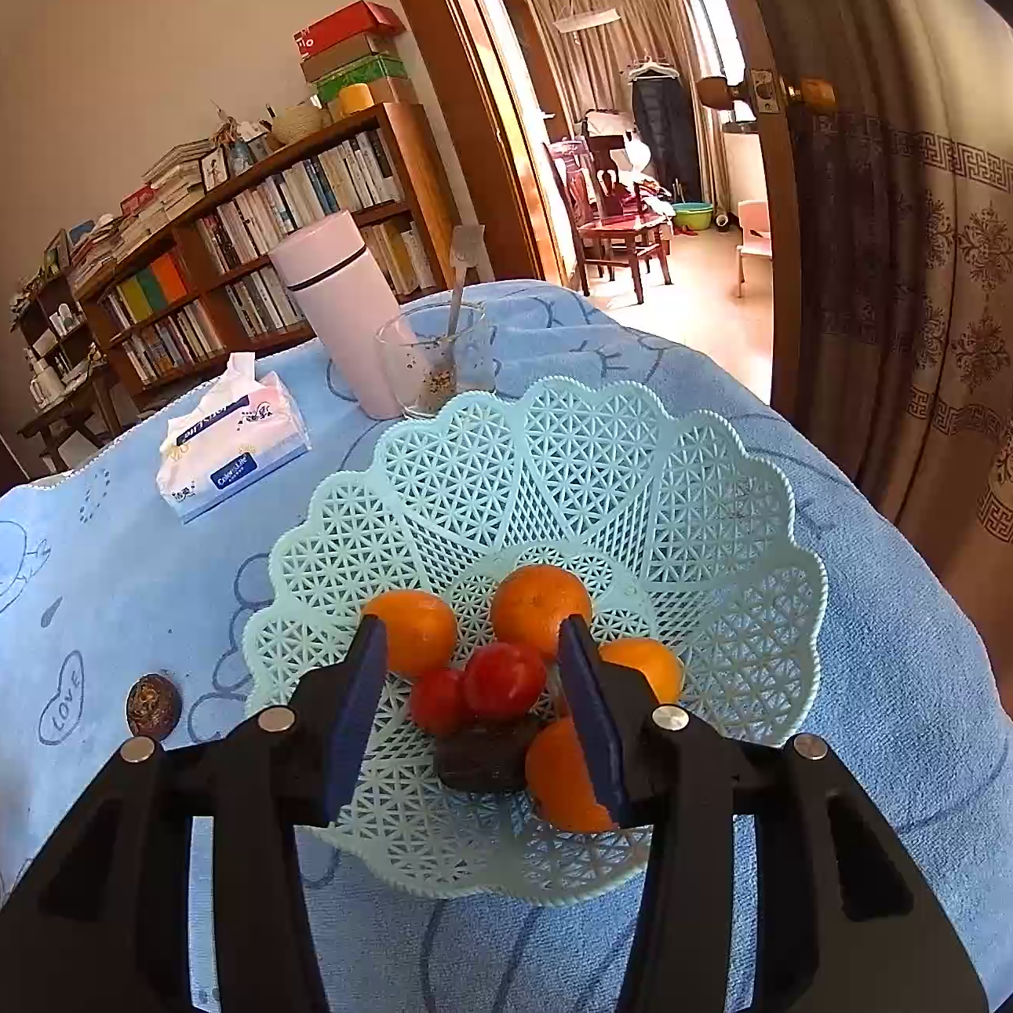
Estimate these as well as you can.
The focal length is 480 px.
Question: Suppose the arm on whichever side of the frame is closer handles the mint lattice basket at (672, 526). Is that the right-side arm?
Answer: yes

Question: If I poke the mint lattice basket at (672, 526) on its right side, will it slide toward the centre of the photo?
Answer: yes

